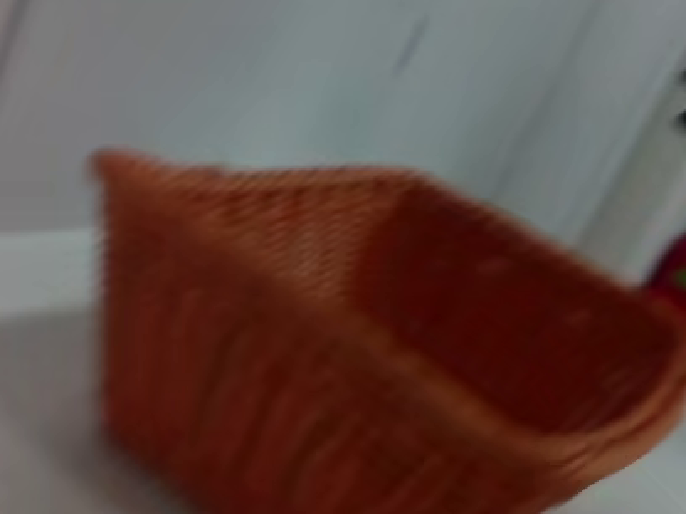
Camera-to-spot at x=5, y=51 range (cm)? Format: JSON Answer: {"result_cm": 48.0}
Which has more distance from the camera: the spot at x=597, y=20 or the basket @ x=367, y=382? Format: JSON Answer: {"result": "spot at x=597, y=20"}
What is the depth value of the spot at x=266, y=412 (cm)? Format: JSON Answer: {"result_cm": 33.7}
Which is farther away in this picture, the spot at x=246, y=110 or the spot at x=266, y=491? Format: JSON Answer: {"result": "spot at x=246, y=110"}
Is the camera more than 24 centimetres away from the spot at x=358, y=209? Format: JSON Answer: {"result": true}
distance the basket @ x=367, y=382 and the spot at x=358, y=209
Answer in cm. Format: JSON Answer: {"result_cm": 27.6}
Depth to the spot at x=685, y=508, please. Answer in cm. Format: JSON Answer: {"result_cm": 59.8}
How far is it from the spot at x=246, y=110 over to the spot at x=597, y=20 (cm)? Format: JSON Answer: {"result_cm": 57.9}
